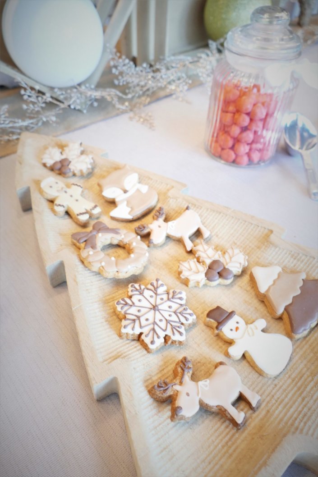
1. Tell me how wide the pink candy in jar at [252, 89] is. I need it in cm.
8.5 cm
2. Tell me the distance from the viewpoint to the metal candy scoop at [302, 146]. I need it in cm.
65.0 cm
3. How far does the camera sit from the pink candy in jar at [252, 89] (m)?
0.592 m
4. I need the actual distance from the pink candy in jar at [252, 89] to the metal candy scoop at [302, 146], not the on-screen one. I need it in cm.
10.2 cm
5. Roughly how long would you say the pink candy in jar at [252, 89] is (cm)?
17.3 cm
